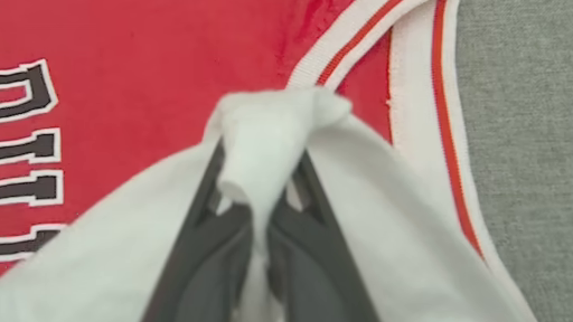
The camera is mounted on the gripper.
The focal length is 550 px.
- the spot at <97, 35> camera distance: 8 in.
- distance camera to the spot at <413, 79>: 7 in.
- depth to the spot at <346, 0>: 8 in.
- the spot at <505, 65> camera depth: 8 in.
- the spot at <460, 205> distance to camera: 7 in.
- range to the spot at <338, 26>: 8 in.
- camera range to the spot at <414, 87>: 7 in.
